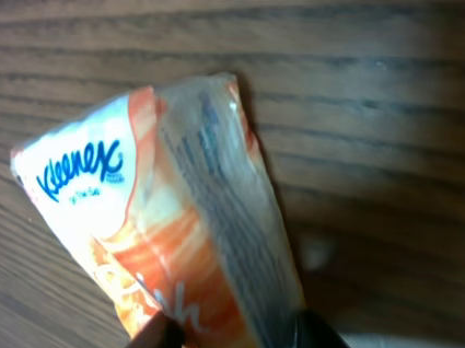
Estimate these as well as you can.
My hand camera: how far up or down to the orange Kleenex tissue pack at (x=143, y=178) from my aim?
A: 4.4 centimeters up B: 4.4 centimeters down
A
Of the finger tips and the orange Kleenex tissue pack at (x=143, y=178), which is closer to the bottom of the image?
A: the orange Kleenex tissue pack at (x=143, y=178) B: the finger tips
B
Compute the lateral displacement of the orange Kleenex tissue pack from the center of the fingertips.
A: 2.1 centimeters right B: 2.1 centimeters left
B
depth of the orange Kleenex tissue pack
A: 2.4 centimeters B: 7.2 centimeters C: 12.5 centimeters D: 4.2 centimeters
B
